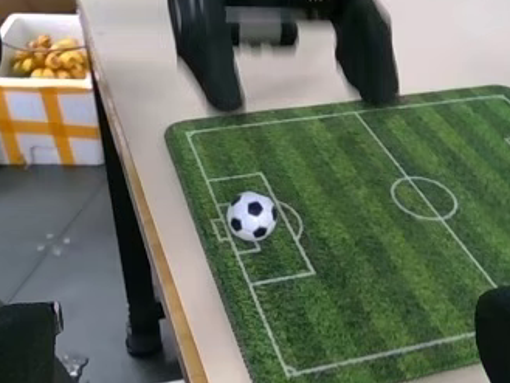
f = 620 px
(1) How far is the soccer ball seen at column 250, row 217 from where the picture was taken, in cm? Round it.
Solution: about 26 cm
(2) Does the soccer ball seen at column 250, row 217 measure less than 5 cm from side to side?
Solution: yes
